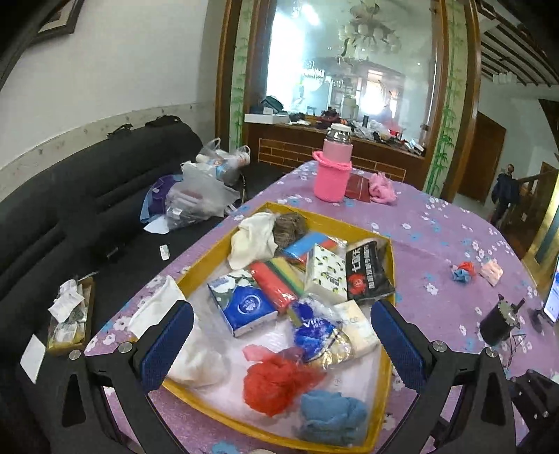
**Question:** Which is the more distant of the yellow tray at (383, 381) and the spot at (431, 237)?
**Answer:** spot at (431, 237)

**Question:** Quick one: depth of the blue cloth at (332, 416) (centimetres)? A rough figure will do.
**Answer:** 15

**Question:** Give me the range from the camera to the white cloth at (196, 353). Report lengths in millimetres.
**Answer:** 175

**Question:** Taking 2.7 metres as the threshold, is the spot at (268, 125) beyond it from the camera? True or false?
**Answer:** False

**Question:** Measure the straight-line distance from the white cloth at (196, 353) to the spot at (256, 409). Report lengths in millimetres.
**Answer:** 78

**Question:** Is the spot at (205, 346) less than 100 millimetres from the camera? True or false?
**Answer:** False

